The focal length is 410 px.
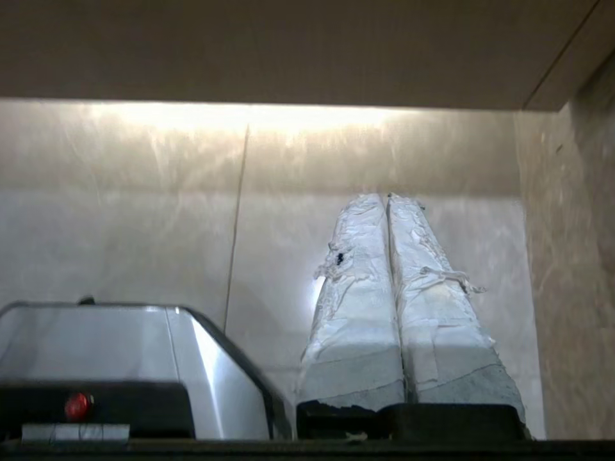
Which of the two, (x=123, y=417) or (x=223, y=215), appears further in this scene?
(x=223, y=215)

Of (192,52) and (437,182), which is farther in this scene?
(437,182)

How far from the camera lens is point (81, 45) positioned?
536mm

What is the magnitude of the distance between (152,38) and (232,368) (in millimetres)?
412

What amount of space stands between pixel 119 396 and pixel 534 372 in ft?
2.046

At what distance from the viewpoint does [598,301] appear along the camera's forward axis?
505mm

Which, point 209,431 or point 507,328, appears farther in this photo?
point 507,328

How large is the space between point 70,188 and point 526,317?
896 millimetres

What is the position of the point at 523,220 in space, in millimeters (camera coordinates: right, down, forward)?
(409, -19, 740)

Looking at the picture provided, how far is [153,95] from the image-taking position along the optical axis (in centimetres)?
63.0

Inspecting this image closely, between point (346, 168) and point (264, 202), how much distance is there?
176 mm

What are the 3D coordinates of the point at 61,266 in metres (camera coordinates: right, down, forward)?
(-0.456, 0.066, 0.810)

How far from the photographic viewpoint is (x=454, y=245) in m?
0.745

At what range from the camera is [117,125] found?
88.3cm

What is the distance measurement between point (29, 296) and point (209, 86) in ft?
1.716

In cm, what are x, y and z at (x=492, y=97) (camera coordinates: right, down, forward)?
(26.6, -19.3, 56.4)

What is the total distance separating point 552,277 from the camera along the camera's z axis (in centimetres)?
62.1

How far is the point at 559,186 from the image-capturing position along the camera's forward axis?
2.020 feet

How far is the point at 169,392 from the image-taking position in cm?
50.2

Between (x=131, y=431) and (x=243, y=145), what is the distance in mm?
548

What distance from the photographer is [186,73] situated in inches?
22.52
